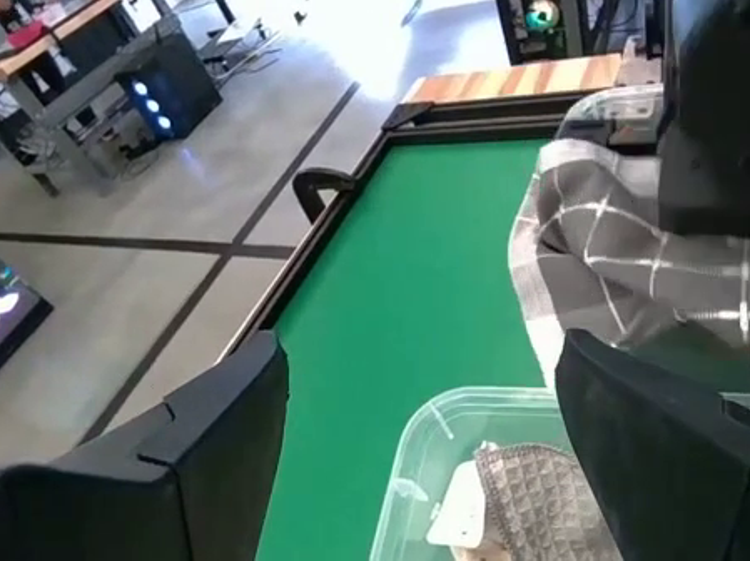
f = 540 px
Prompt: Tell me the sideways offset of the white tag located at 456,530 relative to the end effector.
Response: right: 0.027m

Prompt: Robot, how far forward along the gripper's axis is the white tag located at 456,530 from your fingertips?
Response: 0.087m

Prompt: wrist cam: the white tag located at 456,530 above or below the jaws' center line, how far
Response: down: 0.136m

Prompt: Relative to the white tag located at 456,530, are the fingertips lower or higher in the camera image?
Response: higher

